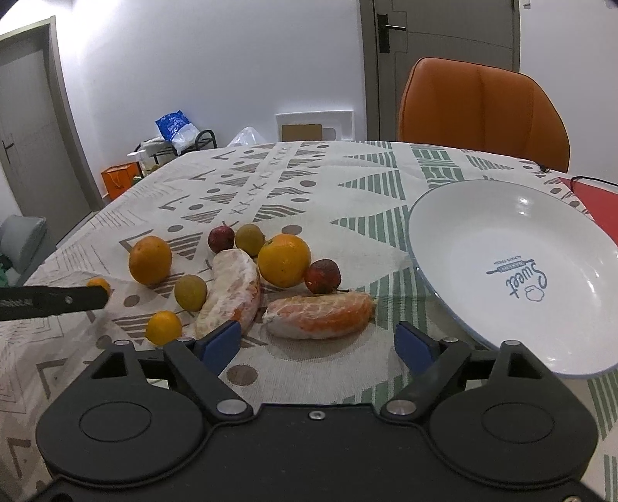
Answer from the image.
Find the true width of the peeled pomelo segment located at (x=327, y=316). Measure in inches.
The peeled pomelo segment located at (x=327, y=316): about 1.0 inches.

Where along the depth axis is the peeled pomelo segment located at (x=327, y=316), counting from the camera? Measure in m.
Roughly 0.163 meters.

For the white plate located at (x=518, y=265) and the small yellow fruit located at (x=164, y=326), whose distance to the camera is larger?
It would be the white plate.

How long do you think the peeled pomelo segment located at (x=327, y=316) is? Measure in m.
Best guess, 0.069 meters.

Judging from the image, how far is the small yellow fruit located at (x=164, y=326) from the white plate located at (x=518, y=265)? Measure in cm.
Close to 27.0 centimeters.

